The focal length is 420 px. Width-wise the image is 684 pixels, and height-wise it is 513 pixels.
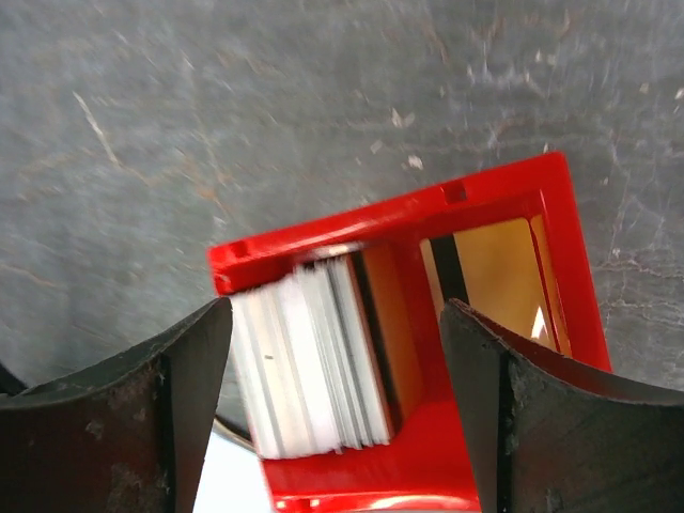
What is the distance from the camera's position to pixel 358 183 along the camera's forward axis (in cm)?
23.5

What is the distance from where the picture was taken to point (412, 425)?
203 millimetres

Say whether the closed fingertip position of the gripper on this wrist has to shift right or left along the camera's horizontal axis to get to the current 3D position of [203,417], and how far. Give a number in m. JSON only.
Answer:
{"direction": "left", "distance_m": 0.037}

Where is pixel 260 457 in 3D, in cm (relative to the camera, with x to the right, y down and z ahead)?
(-4.1, 10.2, 21.3)

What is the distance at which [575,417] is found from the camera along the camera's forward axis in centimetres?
6.6

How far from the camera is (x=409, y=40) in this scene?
0.217m

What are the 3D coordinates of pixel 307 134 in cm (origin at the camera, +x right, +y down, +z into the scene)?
(-1.9, -7.2, 24.3)

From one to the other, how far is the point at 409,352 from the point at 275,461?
0.287 feet

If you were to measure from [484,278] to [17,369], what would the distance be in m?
0.396

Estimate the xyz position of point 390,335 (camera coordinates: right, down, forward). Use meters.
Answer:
(0.025, 0.038, 0.205)

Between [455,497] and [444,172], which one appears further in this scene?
[444,172]

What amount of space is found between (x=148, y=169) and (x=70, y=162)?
77 mm

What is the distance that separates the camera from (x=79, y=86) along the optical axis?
0.300 m

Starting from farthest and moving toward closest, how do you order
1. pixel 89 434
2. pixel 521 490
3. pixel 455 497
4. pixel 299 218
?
pixel 299 218, pixel 455 497, pixel 521 490, pixel 89 434

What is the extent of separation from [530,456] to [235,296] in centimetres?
15.4

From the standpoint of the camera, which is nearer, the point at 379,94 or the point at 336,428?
the point at 336,428

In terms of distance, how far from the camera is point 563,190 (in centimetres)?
13.5

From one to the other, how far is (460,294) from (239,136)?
161 mm

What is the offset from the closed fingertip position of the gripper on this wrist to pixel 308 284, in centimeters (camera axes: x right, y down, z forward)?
(-1.2, -0.5, 4.1)

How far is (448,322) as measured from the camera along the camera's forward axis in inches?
5.53

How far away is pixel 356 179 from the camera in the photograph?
235 millimetres

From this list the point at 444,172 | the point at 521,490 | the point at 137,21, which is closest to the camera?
the point at 521,490

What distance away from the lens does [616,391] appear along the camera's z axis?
0.226 feet

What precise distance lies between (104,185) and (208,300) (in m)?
0.119

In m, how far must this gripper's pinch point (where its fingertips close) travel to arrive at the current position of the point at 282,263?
0.048

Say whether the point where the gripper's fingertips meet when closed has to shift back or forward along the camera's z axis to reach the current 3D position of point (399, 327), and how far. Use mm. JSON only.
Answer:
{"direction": "forward", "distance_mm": 66}

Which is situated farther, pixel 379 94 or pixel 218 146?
pixel 218 146
